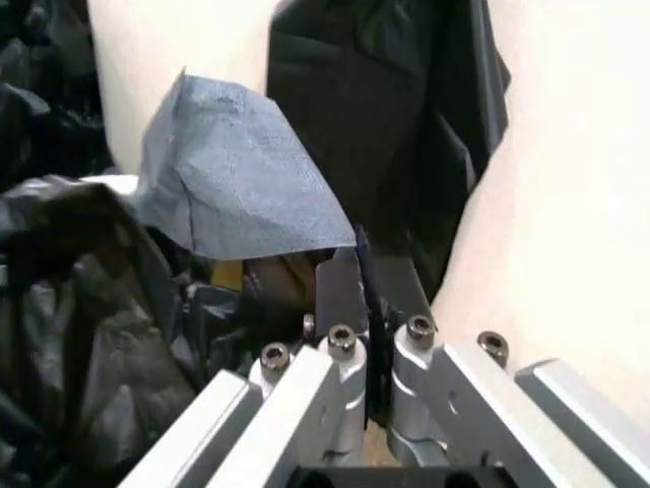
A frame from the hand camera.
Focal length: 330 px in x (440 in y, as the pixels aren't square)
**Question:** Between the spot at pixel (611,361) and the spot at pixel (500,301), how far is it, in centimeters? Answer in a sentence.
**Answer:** That's roughly 12.3 cm.

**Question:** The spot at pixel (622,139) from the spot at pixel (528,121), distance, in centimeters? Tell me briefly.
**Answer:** Around 7.7 cm, point to point.

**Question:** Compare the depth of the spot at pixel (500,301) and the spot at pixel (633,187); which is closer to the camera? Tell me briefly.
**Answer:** The spot at pixel (633,187), it seems.

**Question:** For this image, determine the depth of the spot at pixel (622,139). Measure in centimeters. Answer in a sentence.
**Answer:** The camera is 29.7 cm from the spot at pixel (622,139).

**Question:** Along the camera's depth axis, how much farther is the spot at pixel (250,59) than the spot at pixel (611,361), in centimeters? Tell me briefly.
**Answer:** 10.7 cm farther.

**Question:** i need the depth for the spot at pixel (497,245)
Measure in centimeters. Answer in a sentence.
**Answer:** Its depth is about 39.0 cm.

